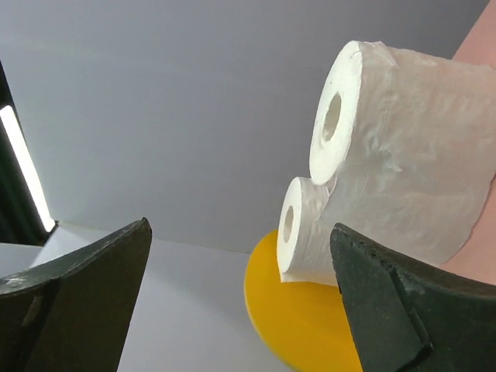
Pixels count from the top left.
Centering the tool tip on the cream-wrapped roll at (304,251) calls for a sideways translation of 57 mm to the right.
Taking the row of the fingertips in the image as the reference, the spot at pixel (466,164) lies above it.
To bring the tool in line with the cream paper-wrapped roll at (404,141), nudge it right.
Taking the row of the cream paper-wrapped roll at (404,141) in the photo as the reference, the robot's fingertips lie below it.
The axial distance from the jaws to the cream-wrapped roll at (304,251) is 51 mm.
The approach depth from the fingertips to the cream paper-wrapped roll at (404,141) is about 59 mm.
